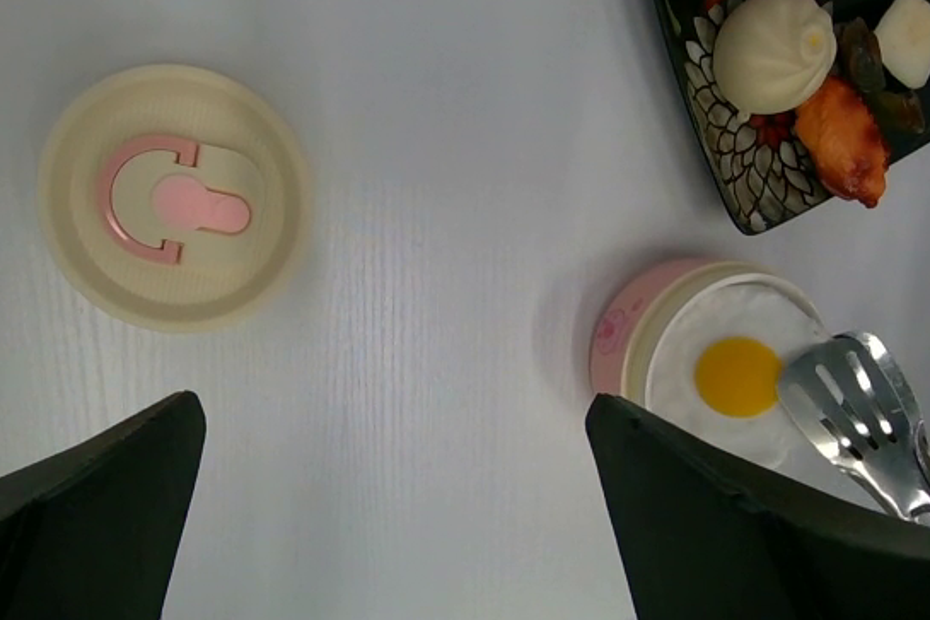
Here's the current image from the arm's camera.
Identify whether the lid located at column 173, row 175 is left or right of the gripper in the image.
left
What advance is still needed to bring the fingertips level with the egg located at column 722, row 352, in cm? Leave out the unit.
12.2
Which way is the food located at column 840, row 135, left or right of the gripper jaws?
right
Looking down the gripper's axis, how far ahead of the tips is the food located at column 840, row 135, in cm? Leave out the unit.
21.7
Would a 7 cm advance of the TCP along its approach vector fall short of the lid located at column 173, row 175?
yes
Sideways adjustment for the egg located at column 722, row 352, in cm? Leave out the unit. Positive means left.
-15.7
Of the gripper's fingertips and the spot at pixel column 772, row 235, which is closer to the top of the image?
the spot at pixel column 772, row 235
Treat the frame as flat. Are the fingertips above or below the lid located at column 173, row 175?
below
